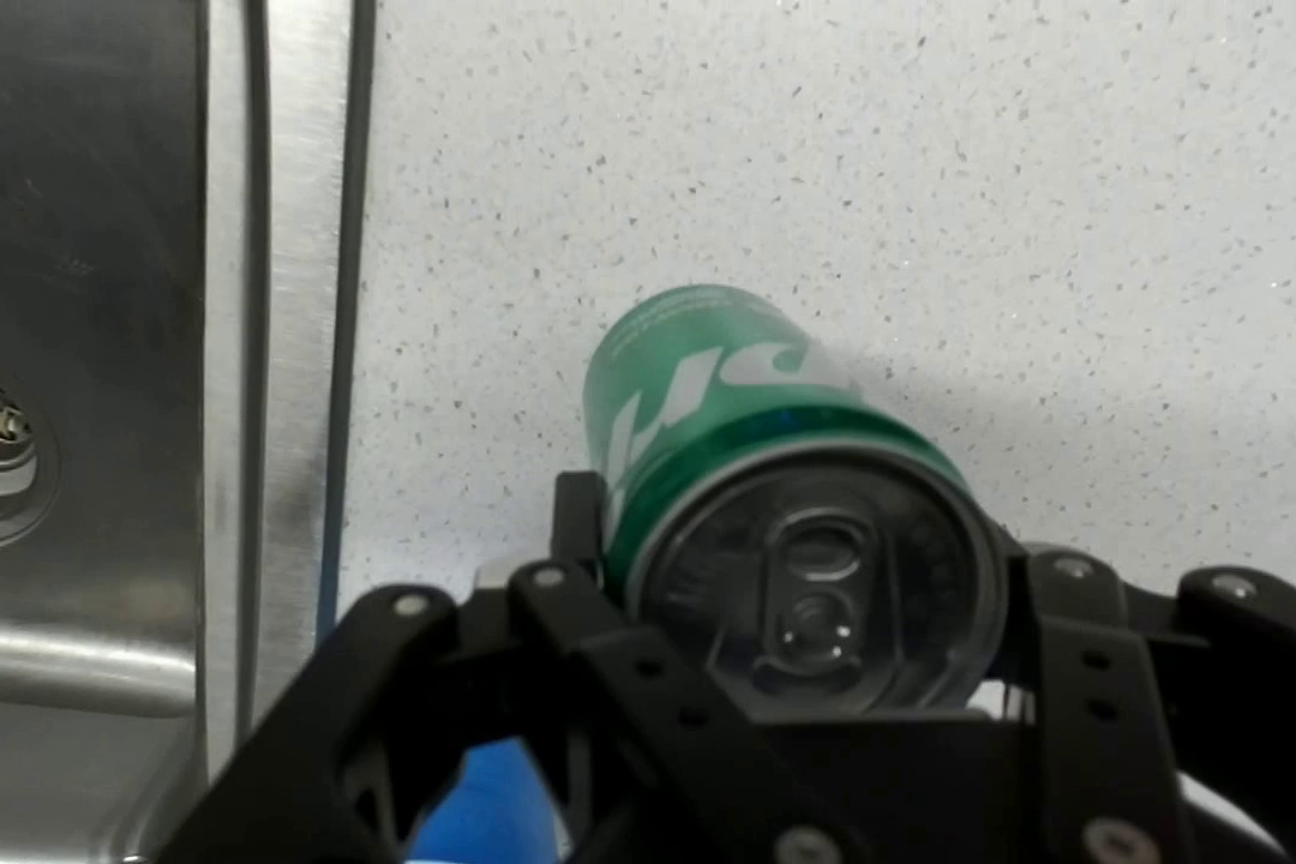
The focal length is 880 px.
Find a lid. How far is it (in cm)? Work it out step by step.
Pixel: (823, 586)
Edges: (640, 598), (1005, 565)
Span in pixels = sqrt((1005 - 640)^2 + (598 - 565)^2) = 366 px
True span: about 5.3 cm
Distance from the camera = focal length * true span / span in pixels = 880 * 5.3 / 366 = 12.7 cm
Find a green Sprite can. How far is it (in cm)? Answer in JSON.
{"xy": [802, 541], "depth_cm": 12.4}
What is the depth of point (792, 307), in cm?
29.0
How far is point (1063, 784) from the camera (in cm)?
7.7
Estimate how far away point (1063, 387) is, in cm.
30.4
